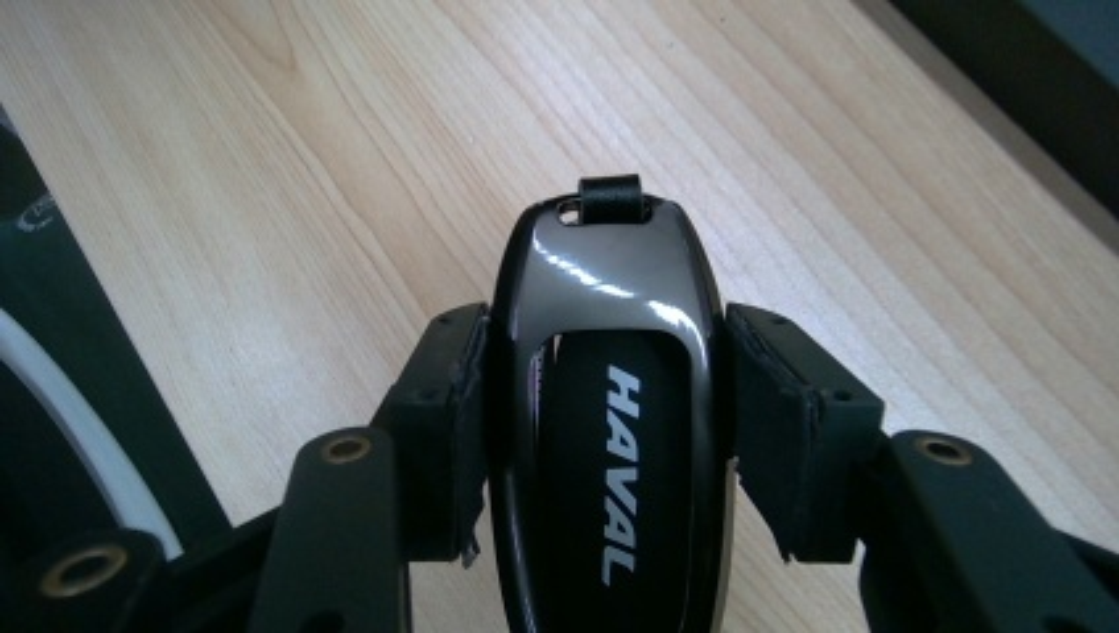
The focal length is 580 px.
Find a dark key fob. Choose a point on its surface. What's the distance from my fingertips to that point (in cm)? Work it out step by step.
Where the fingertips would meet: pixel (603, 349), depth ~ 11.2 cm
Dark key fob: pixel (608, 431), depth ~ 8.5 cm
Forward = object depth - fingertip depth = 8.5 - 11.2 = -2.7 cm
Right of the fingertips ~ -0.1 cm
Down from the fingertips ~ 1.1 cm
Straight-line distance = sqrt(forward**2 + right**2 + down**2) = sqrt((-2.7)**2 + (-0.1)**2 + 1.1**2) = 2.9 cm
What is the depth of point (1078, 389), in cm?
15.8
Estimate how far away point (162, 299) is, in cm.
19.7
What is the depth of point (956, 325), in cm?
16.4
